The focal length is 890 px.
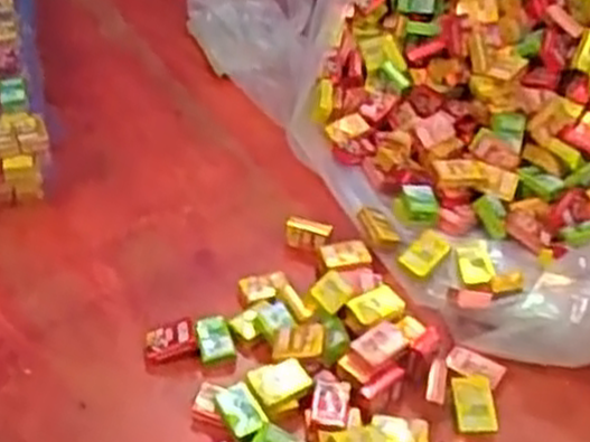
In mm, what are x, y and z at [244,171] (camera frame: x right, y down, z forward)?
(-32, -31, 561)

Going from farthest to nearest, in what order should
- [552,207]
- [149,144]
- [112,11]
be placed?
[112,11] → [149,144] → [552,207]

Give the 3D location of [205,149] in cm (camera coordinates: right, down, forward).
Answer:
(-5.9, -4.7, 58.3)

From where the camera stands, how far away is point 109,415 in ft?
1.346

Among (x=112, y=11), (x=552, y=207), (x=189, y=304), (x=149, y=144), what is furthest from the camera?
(x=112, y=11)

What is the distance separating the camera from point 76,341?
0.445 m

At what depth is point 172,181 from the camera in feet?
1.778

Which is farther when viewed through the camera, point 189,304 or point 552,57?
point 552,57

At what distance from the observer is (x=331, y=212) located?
516 millimetres

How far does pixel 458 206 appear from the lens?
1.673 feet

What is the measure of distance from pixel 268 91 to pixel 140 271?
175 mm

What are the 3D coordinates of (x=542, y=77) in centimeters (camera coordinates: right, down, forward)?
(15.1, -8.8, 55.5)

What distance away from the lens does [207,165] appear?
1.857 feet

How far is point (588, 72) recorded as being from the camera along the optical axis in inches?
21.61

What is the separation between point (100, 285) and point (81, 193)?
0.083 meters

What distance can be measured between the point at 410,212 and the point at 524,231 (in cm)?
6.5

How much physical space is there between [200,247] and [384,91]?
0.545ft

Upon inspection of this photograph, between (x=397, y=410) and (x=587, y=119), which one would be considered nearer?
(x=397, y=410)

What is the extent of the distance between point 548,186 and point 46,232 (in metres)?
0.291

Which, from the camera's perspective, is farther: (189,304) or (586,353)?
(189,304)

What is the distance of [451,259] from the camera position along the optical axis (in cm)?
48.5

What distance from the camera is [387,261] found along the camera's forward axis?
0.484m

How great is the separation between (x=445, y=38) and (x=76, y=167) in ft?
0.810
